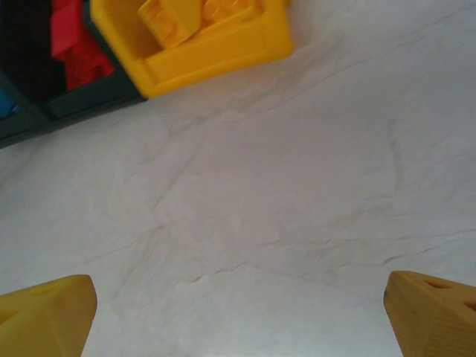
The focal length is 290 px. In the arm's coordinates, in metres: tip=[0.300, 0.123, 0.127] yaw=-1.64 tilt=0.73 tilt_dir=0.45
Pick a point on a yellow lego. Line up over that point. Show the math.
Yellow lego: pixel (172, 20)
Going straight down, the gripper lands at: (308, 254)
Gap right in the image ≈ -0.070 m
Gap up in the image ≈ 0.156 m
Image right, in the arm's axes = (cos(yaw), sin(yaw)) = (cos(-1.64), sin(-1.64)) = (-0.069, -0.998)
Image up, in the arm's axes = (-sin(yaw), cos(yaw)) = (0.998, -0.069)
Move = gap right × image right + gap up × image up = -0.070 × (-0.069, -0.998) + 0.156 × (0.998, -0.069) = (0.161, 0.059) m
Target = tip + move = (0.300, 0.123) + (0.161, 0.059) = (0.461, 0.182) m
Length of the move = √(0.161² + 0.059²) = 0.171 m
Lined up already (within 0.02 m)? 0.171 ≥ 0.02, so no
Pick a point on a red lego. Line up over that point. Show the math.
Red lego: pixel (75, 47)
Going straight down, the gripper lands at: (308, 254)
Gap right in the image ≈ -0.170 m
Gap up in the image ≈ 0.166 m
Image right, in the arm's axes = (cos(yaw), sin(yaw)) = (cos(-1.64), sin(-1.64)) = (-0.069, -0.998)
Image up, in the arm's axes = (-sin(yaw), cos(yaw)) = (0.998, -0.069)
Move = gap right × image right + gap up × image up = -0.170 × (-0.069, -0.998) + 0.166 × (0.998, -0.069) = (0.177, 0.158) m
Target = tip + move = (0.300, 0.123) + (0.177, 0.158) = (0.477, 0.281) m
Length of the move = √(0.177² + 0.158²) = 0.237 m
Lined up already (within 0.02 m)? 0.237 ≥ 0.02, so no
